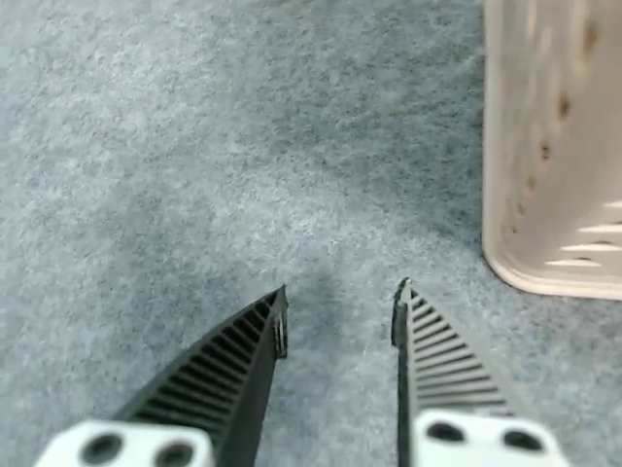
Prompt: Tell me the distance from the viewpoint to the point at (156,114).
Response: 8.8 in

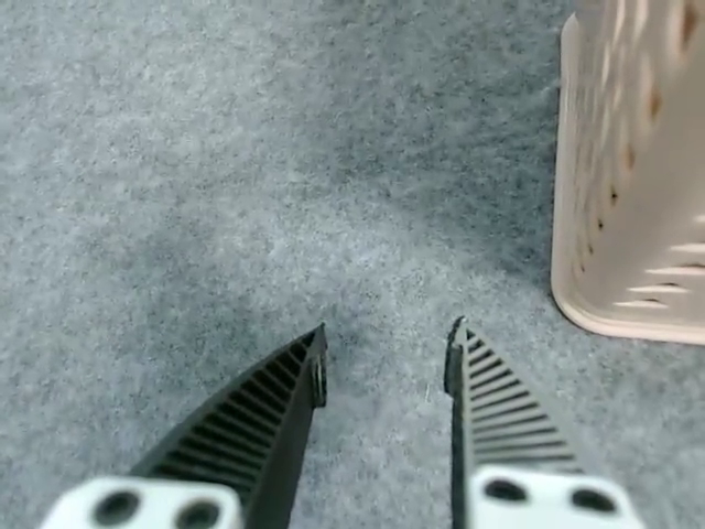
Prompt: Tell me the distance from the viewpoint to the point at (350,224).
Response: 8.0 in

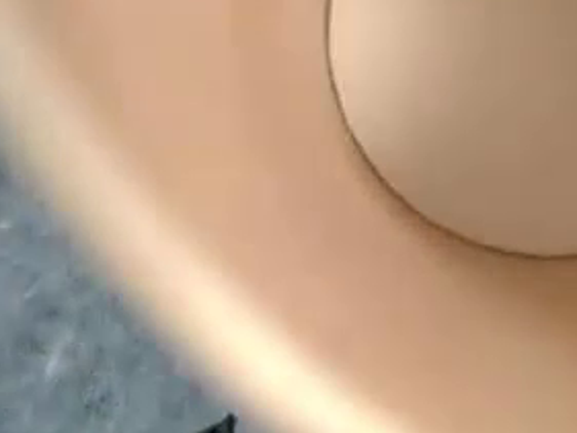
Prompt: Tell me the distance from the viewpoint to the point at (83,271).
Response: 8.3 in

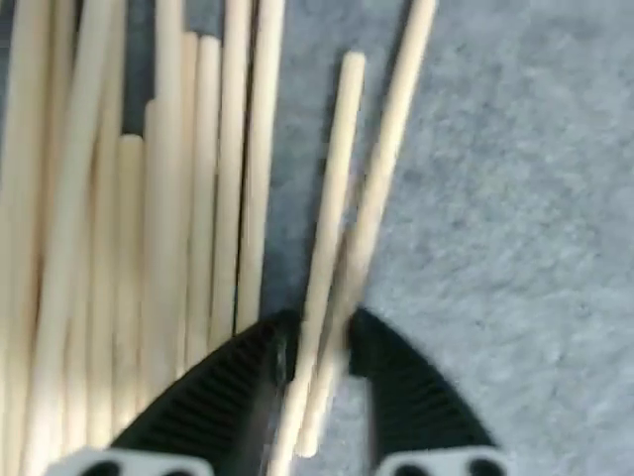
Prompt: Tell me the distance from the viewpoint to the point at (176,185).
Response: 4.2 in

